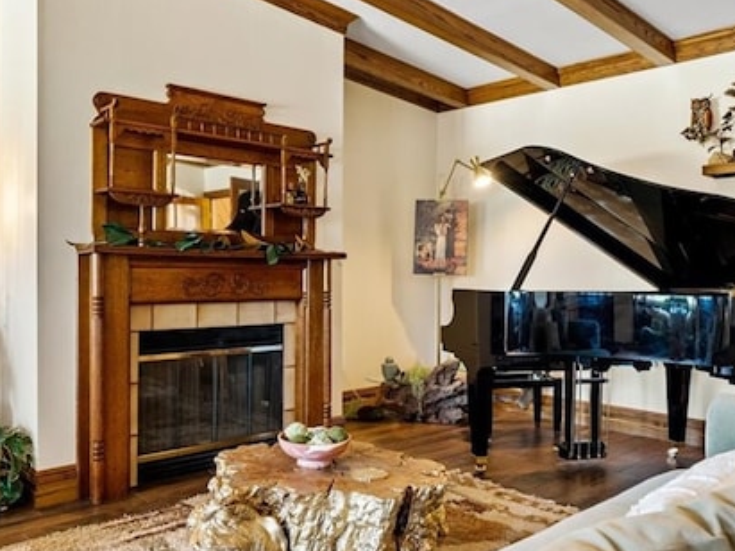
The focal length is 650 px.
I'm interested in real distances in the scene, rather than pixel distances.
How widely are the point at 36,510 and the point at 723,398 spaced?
3.04 meters

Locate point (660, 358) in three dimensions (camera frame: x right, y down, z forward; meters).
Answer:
(1.51, 0.43, 3.46)

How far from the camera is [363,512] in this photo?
6.73 ft

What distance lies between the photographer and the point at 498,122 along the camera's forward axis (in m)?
5.92

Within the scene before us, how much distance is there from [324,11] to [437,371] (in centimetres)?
289

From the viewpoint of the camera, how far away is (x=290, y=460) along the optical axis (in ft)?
7.72

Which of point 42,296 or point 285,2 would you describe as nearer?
point 42,296

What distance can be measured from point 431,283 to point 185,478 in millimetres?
3217

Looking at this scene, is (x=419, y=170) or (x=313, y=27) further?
(x=419, y=170)

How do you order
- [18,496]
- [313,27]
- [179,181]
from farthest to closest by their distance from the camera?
[313,27], [179,181], [18,496]

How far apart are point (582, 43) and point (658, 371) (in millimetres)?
2507

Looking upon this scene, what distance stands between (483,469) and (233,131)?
8.18 ft

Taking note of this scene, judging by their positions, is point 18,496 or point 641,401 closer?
point 18,496

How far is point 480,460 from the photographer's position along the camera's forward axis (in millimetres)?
3811

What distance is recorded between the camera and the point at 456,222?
575cm

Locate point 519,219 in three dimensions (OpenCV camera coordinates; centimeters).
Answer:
(131, -49, 575)

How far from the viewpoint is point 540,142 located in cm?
566

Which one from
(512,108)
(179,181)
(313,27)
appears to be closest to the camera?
(179,181)

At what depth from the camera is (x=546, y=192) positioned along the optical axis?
3974 mm

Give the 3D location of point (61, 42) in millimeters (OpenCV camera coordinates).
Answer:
(-1588, -1211, 3326)

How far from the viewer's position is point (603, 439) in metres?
4.64

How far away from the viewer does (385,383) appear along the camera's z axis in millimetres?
5462

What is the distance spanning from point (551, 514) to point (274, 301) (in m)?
2.01
